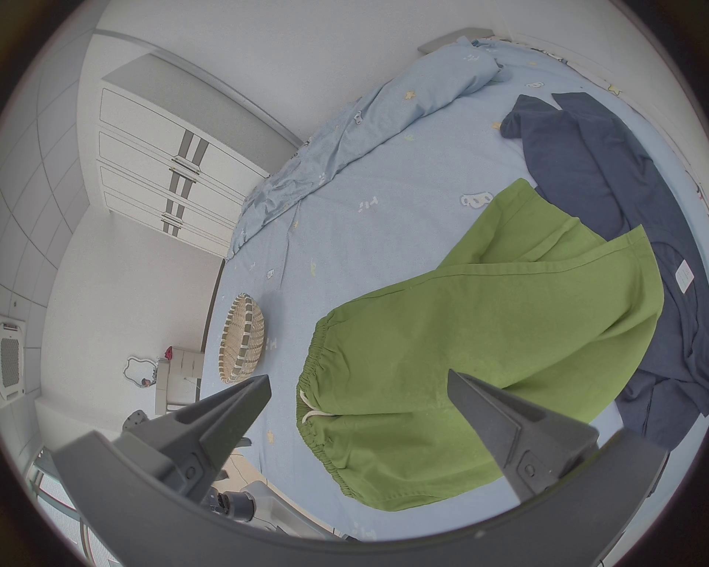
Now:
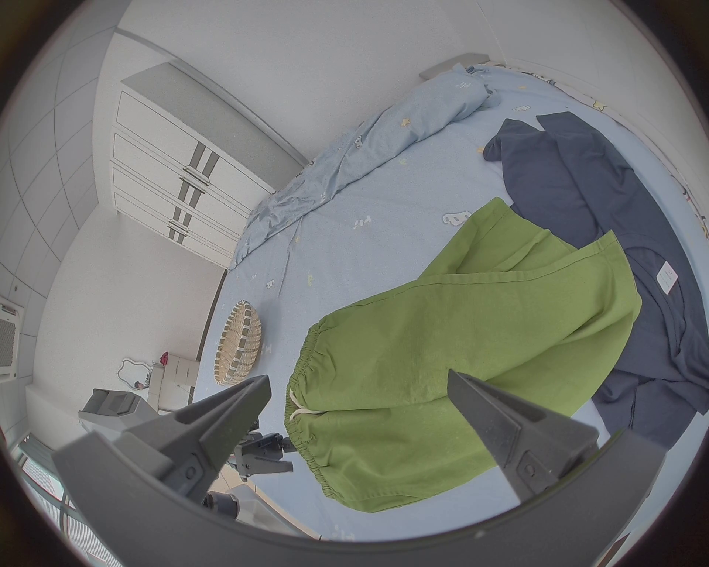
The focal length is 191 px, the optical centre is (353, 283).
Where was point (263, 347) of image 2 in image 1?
[267, 342]
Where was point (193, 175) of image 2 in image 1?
[183, 165]
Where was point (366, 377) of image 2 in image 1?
[386, 381]
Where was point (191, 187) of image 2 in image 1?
[181, 178]
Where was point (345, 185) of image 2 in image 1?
[346, 164]
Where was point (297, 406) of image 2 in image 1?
[309, 408]
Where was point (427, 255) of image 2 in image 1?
[445, 241]
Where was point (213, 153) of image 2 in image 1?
[202, 140]
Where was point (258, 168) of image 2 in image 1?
[250, 152]
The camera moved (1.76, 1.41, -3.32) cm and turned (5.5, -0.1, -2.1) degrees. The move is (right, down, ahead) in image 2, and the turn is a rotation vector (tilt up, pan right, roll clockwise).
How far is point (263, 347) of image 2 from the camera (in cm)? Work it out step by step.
In image 1: (267, 342)
Lens distortion: too large to triangulate
Depth ≈ 50.5 cm
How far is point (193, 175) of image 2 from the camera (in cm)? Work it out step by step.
In image 1: (183, 165)
Lens distortion: too large to triangulate
Depth ≈ 104.5 cm
